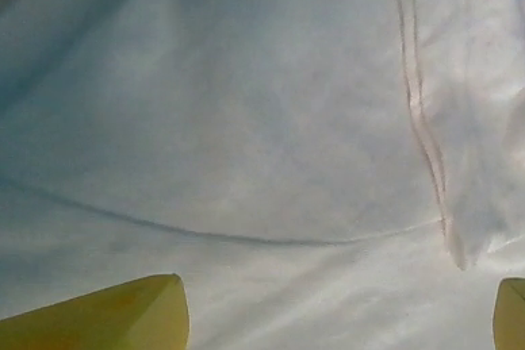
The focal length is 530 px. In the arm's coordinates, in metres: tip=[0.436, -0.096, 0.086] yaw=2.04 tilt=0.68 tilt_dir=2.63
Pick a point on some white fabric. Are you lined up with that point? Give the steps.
White fabric: at (280, 75)
Going straight down, the gripper lands at: (209, 209)
Offset right in the image: about 0.022 m
Offset up in the image: about 0.037 m
Image right, in the arm's axes = (cos(yaw), sin(yaw)) = (cos(2.04), sin(2.04)) = (-0.452, 0.892)
Image up, in the arm's axes = (-sin(yaw), cos(yaw)) = (-0.892, -0.452)
Move = offset right * image right + offset up * image up = 0.022 * (-0.452, 0.892) + 0.037 * (-0.892, -0.452) = (-0.043, 0.003) m
Goal = tip + move = (0.436, -0.096) + (-0.043, 0.003) = (0.393, -0.093) m
Distance to move = sqrt((-0.043)^2 + 0.003^2) = 0.043 m
Lined up (within 0.02 m)? 0.043 >= 0.02, so no
